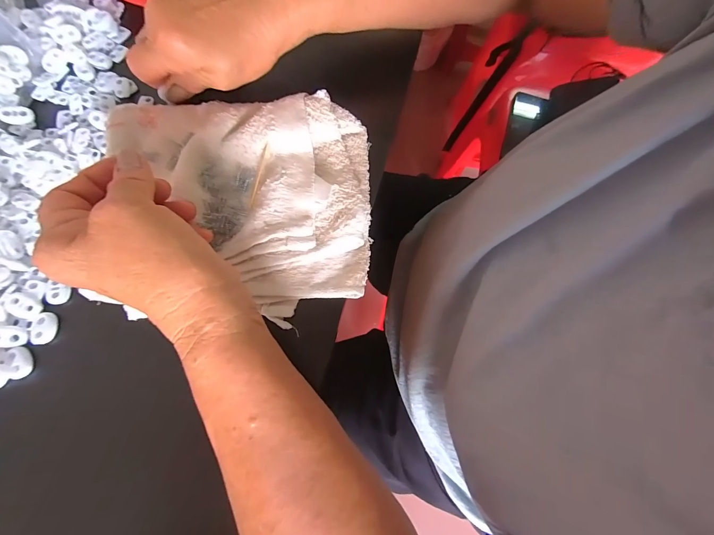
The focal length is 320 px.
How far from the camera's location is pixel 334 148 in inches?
10.44

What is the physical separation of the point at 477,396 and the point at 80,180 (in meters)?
0.277

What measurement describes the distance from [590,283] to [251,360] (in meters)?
0.187

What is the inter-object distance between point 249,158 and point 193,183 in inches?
1.86

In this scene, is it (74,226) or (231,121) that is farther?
(231,121)

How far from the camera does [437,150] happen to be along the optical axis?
1212 millimetres

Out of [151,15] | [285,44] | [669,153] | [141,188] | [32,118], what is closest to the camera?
[669,153]

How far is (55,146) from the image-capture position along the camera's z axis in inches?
10.46

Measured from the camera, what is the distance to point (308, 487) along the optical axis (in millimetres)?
163

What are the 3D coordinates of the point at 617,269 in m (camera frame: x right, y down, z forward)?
(0.134, 0.001, 0.164)

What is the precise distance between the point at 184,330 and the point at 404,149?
1179 millimetres

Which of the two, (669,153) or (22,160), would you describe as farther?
(22,160)

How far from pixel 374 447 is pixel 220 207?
1.023 feet

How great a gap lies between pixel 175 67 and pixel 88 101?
11.8 centimetres

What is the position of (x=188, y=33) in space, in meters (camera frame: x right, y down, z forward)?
(-0.115, -0.161, 0.217)

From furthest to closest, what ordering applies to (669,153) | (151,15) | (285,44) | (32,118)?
(32,118)
(285,44)
(151,15)
(669,153)

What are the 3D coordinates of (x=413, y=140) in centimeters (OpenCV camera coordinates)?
(21.3, -47.6, 119.0)

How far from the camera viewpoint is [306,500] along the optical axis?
0.527 ft

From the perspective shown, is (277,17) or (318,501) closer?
(318,501)

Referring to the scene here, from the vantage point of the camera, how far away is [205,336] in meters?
0.162

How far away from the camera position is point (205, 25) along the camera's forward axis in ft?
0.723

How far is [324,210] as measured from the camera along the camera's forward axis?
9.68 inches

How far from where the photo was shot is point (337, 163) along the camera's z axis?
26.2cm
